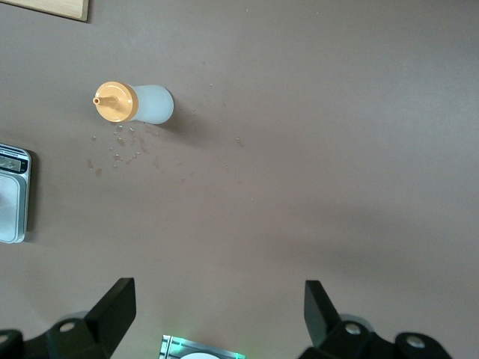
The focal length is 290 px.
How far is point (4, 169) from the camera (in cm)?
56.9
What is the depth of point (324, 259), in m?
0.59
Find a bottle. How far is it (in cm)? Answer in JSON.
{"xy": [120, 102], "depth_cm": 38.3}
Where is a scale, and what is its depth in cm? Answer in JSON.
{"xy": [16, 160], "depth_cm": 56.5}
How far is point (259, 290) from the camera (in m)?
0.61
